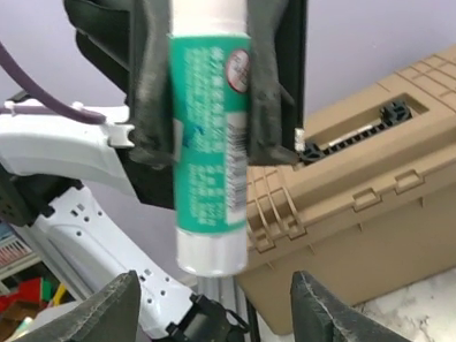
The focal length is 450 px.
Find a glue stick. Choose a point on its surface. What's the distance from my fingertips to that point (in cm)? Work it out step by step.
Where the fingertips would meet: pixel (213, 281), depth ≈ 14.9 cm
Glue stick: pixel (209, 43), depth ≈ 10.0 cm
Forward = object depth - fingertip depth = 10.0 - 14.9 = -4.9 cm
Right of the fingertips ≈ 0.1 cm
Down from the fingertips ≈ -5.9 cm
Total distance = sqrt(forward^2 + right^2 + down^2) = sqrt((-4.9)^2 + 0.1^2 + (-5.9)^2) = 7.7 cm
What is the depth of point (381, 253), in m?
0.569
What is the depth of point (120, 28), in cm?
24.7
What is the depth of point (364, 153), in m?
0.508
